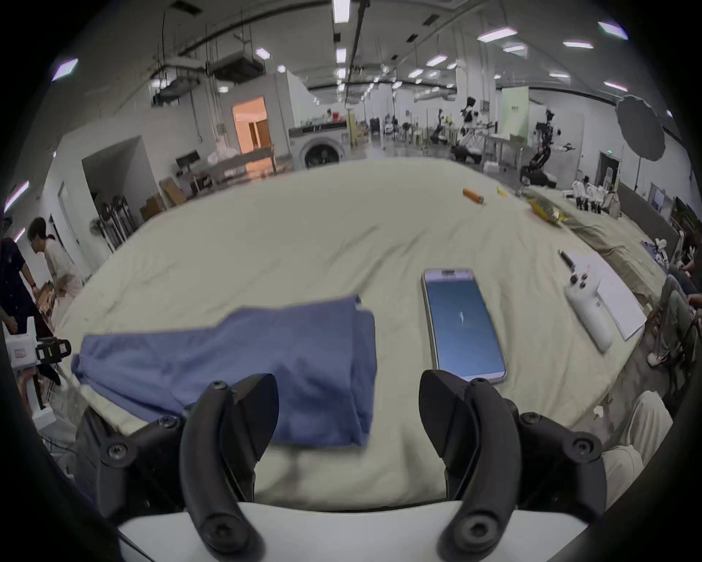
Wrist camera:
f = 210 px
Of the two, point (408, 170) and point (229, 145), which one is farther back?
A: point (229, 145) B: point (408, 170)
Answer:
A
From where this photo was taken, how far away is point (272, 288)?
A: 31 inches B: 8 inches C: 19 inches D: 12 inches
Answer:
D
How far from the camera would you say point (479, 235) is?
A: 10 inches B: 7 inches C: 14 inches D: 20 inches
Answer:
C
